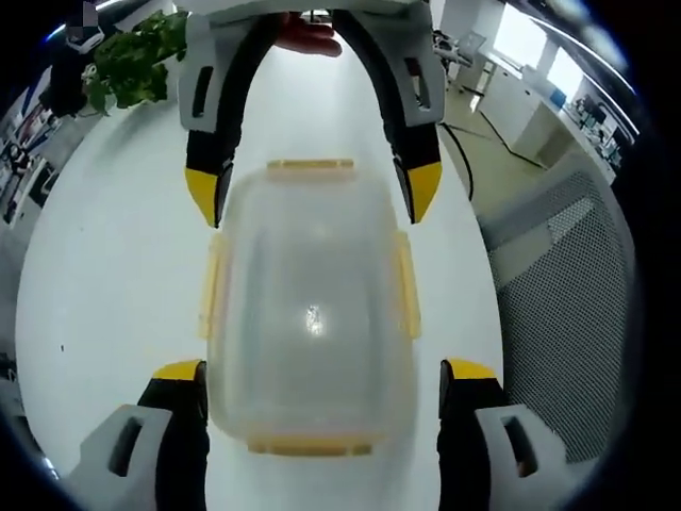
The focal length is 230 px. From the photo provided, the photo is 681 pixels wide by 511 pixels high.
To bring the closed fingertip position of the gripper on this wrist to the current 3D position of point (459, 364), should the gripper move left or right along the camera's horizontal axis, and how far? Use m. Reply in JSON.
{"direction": "right", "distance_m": 0.064}

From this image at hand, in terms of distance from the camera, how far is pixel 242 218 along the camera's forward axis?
211mm

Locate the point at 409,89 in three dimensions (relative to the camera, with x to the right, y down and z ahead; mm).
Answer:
(35, -77, 78)

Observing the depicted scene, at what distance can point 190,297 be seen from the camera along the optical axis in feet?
0.578

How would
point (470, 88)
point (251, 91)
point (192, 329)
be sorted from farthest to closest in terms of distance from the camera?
1. point (470, 88)
2. point (251, 91)
3. point (192, 329)

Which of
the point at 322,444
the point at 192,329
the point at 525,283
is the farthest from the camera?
the point at 525,283

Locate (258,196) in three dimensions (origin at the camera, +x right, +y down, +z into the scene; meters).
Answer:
(-0.078, -0.065, 0.223)

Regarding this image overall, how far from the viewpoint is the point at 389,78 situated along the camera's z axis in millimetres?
75

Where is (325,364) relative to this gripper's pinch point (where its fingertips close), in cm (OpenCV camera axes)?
(-0.3, 2.6, 2.5)

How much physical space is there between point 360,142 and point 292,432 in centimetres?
31.8

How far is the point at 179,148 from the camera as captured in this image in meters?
0.261

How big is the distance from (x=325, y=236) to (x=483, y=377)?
16.7 cm

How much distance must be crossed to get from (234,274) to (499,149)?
260.1 cm

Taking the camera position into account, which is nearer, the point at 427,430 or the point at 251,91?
the point at 427,430

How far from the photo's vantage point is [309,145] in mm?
258

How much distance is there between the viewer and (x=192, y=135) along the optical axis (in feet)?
0.283

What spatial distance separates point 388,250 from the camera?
0.203 m

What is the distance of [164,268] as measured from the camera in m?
0.185

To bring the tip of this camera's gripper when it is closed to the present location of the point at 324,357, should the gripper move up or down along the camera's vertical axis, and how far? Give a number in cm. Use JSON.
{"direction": "down", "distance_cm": 2.1}

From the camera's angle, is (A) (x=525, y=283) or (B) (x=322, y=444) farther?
(A) (x=525, y=283)

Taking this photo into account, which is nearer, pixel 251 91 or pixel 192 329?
pixel 192 329

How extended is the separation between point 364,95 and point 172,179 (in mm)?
345

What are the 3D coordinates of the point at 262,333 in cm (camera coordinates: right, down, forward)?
(-5.2, 5.7, 15.7)

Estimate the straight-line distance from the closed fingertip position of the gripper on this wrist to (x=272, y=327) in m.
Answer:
0.055

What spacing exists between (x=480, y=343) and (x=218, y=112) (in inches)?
10.20

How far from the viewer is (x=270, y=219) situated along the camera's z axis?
211 millimetres

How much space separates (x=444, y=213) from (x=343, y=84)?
0.329 meters
